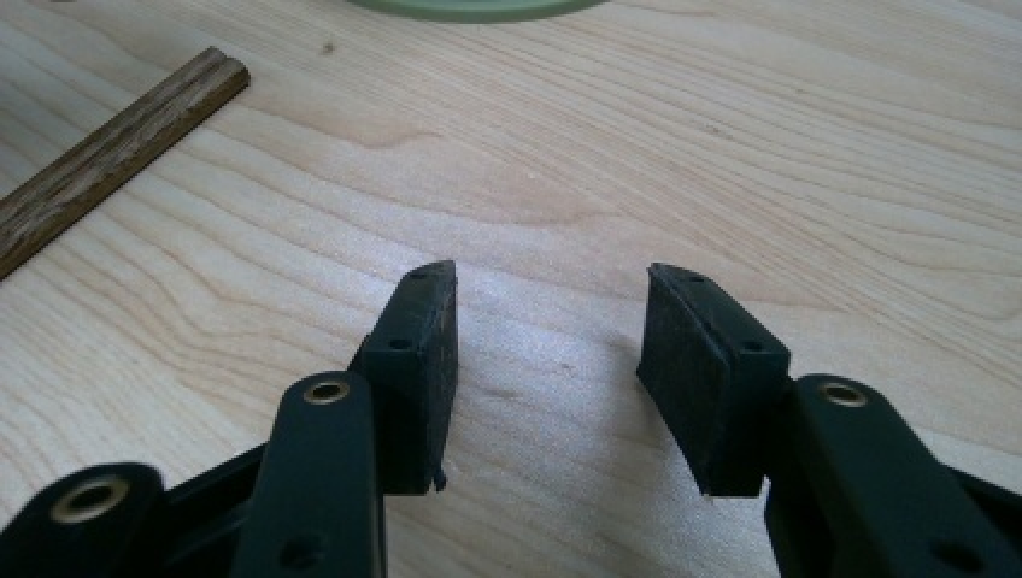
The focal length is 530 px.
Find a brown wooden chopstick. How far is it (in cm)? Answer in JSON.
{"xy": [47, 203], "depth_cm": 12.2}
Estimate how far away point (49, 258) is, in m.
0.120
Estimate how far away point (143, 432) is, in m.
0.101
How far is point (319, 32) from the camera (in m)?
0.165
